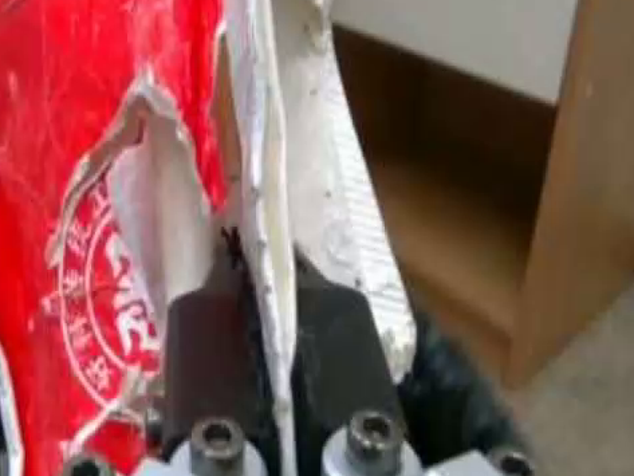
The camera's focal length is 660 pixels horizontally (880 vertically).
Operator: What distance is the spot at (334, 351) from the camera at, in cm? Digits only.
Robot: 11.2
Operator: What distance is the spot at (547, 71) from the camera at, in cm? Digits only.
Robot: 71.0
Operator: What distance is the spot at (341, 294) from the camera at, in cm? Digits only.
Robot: 12.5
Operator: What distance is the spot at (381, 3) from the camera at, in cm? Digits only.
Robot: 82.2
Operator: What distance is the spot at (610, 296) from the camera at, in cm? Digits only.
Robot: 96.1
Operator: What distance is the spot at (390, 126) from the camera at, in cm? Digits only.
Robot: 113.1
